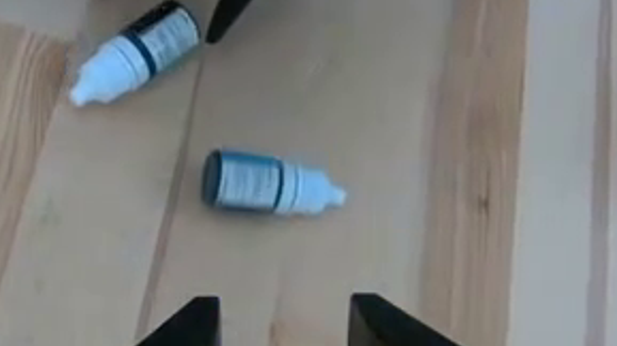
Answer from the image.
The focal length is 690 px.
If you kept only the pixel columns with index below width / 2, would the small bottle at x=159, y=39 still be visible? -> yes
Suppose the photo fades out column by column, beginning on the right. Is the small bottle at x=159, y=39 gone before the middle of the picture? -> no
